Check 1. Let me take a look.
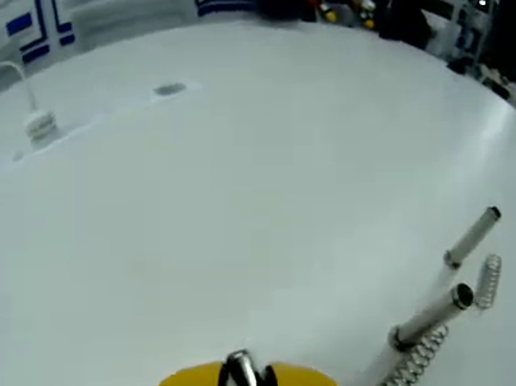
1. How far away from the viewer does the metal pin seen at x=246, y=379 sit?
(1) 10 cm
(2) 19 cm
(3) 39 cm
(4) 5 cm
1
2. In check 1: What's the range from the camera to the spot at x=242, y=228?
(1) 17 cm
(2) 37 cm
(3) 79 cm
1
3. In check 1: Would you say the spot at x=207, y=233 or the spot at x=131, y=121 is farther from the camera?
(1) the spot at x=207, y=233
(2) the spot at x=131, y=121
2
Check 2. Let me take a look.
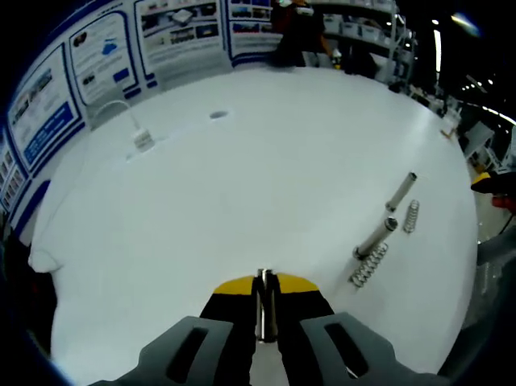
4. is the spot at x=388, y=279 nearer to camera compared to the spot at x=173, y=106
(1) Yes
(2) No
1
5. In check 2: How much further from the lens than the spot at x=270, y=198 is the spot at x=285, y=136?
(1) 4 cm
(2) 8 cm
2
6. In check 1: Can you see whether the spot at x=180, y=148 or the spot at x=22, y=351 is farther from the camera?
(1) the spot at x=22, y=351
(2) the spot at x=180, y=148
2
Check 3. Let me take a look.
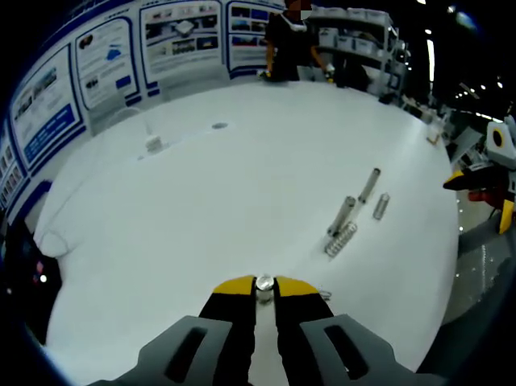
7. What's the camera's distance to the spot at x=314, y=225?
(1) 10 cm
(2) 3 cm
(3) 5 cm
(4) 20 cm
4
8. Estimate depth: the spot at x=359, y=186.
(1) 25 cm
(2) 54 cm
1
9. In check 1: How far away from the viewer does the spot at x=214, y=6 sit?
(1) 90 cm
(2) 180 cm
2
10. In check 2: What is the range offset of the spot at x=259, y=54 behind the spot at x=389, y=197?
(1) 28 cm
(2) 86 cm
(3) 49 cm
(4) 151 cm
4
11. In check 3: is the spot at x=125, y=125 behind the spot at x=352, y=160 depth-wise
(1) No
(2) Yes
2
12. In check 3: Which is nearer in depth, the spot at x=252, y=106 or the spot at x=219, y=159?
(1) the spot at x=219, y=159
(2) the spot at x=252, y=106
1
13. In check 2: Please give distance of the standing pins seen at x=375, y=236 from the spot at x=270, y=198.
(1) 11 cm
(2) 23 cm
1
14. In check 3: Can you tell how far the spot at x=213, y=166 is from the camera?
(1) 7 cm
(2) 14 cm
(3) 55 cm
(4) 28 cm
4
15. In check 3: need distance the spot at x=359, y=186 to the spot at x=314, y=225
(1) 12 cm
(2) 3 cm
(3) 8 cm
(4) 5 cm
1
